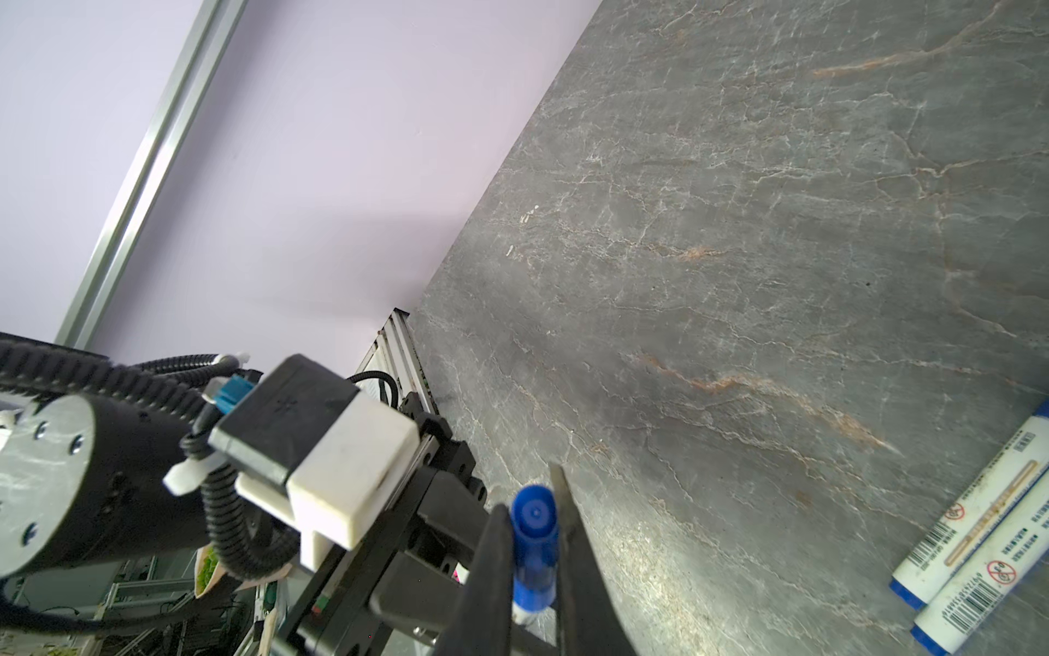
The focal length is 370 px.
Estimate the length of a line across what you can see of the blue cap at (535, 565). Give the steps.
Real span ≈ 3.2 cm
Edge pixels: (532, 485), (537, 610)
Span in the image = sqrt((537 - 532)^2 + (610 - 485)^2) = 125 px
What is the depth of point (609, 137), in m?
0.466
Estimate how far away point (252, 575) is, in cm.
13.7
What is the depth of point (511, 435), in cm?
41.1
